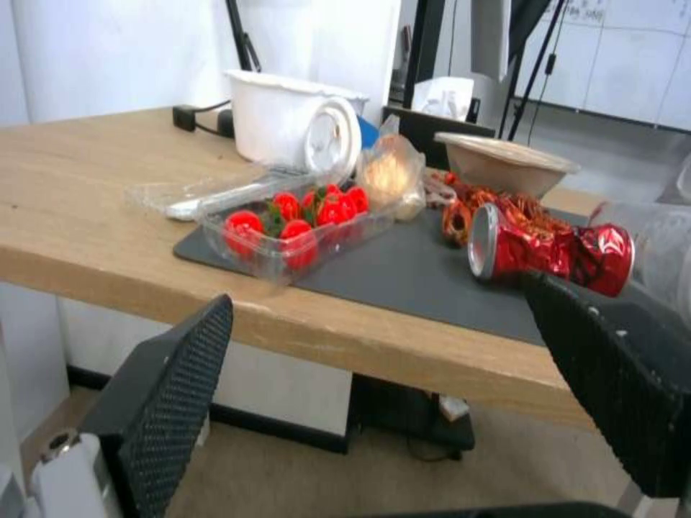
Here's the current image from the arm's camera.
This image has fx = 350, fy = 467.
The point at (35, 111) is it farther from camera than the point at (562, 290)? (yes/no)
yes
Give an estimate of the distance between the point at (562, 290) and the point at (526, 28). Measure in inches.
It comes to 56.8 inches.
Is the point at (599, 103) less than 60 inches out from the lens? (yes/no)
no
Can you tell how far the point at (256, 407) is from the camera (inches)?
It's roughly 42.2 inches from the lens.
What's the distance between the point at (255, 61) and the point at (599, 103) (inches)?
roughly 98.0 inches
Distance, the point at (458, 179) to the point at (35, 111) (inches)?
Estimated: 40.2 inches.
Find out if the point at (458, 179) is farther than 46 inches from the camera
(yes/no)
no
